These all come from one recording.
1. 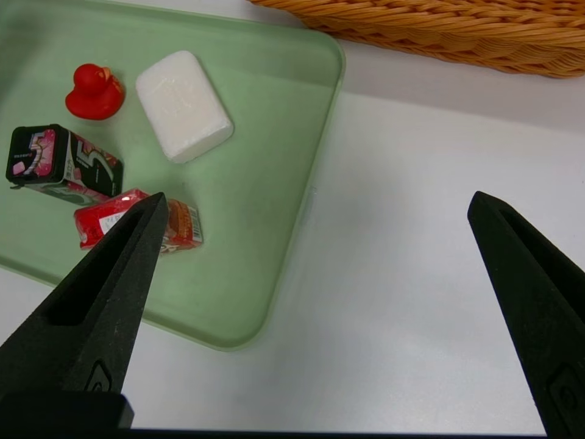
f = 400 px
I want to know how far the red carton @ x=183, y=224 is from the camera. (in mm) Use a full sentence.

The camera is separated from the red carton @ x=183, y=224 by 287 mm.

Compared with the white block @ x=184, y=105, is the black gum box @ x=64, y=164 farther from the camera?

No

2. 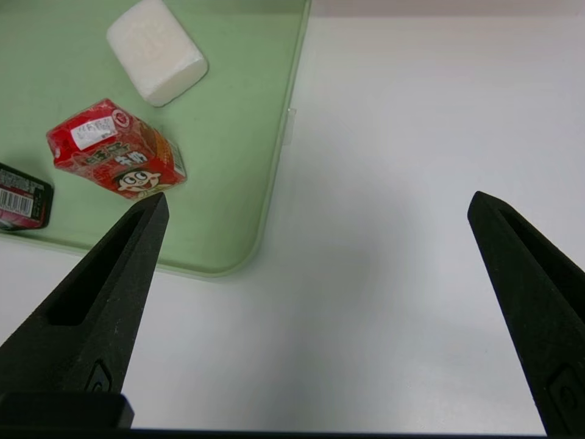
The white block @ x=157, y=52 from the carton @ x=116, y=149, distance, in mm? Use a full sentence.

From the white block @ x=157, y=52 to the carton @ x=116, y=149 it is 120 mm.

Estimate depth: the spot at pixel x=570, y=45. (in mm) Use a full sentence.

The camera is separated from the spot at pixel x=570, y=45 by 281 mm.

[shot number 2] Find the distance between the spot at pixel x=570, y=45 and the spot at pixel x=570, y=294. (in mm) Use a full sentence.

The estimated distance from the spot at pixel x=570, y=294 to the spot at pixel x=570, y=45 is 277 mm.

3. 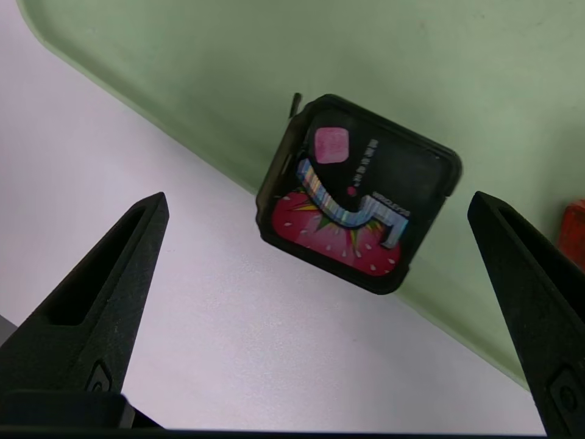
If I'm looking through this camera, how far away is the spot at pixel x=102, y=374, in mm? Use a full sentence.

The depth of the spot at pixel x=102, y=374 is 75 mm.

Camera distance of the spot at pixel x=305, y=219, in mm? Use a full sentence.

The depth of the spot at pixel x=305, y=219 is 102 mm.

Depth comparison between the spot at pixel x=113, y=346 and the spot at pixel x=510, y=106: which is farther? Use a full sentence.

When the spot at pixel x=113, y=346 and the spot at pixel x=510, y=106 are compared by camera distance, the farther is the spot at pixel x=510, y=106.

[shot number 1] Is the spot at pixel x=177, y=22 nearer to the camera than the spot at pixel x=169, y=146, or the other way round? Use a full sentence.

From the camera's viewpoint, the closer of the spot at pixel x=169, y=146 and the spot at pixel x=177, y=22 is the spot at pixel x=169, y=146.

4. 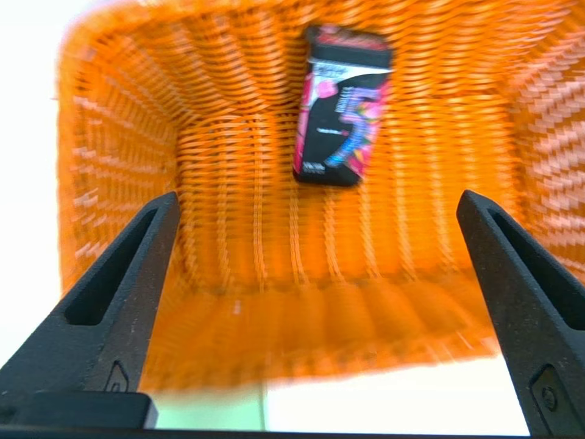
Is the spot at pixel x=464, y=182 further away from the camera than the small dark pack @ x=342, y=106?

Yes

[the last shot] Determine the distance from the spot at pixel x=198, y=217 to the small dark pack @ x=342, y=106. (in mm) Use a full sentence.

The straight-line distance between the spot at pixel x=198, y=217 and the small dark pack @ x=342, y=106 is 122 mm.

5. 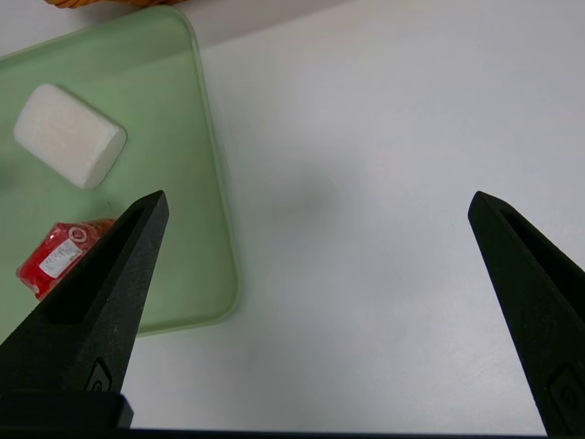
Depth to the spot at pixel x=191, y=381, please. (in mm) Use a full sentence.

In this image, the depth of the spot at pixel x=191, y=381 is roughly 322 mm.

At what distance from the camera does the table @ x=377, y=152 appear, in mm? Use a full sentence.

In this image, the depth of the table @ x=377, y=152 is roughly 307 mm.

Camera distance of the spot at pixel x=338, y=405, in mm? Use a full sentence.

The spot at pixel x=338, y=405 appears at a camera distance of 302 mm.

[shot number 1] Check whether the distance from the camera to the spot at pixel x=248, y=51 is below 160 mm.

No

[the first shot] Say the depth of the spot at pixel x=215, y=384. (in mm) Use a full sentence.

Measured from the camera, the spot at pixel x=215, y=384 is 299 mm away.

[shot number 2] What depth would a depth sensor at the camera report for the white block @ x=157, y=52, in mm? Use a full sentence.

The depth at the white block @ x=157, y=52 is 317 mm.

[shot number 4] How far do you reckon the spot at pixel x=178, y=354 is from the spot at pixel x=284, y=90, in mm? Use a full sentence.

Measured point to point, the spot at pixel x=178, y=354 and the spot at pixel x=284, y=90 are 174 mm apart.

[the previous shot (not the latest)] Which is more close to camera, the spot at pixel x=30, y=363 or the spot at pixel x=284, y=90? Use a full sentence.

The spot at pixel x=30, y=363 and the spot at pixel x=284, y=90 differ in depth, and the closer of them is the spot at pixel x=30, y=363.

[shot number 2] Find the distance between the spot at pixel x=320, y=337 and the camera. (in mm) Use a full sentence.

Relative to the camera, the spot at pixel x=320, y=337 sits at a depth of 265 mm.

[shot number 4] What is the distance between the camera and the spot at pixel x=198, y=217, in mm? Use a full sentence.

The distance from the camera to the spot at pixel x=198, y=217 comes out to 265 mm.

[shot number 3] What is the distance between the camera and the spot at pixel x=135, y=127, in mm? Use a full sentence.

From the lens, the spot at pixel x=135, y=127 is about 184 mm away.

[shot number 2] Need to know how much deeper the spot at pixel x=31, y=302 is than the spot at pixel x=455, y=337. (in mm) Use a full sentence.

From the camera, the spot at pixel x=31, y=302 is more distant than the spot at pixel x=455, y=337 by 68 mm.

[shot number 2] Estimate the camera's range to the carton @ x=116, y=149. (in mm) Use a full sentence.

Looking through the camera, the carton @ x=116, y=149 is about 241 mm away.

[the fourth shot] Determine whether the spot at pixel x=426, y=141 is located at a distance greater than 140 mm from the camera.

Yes

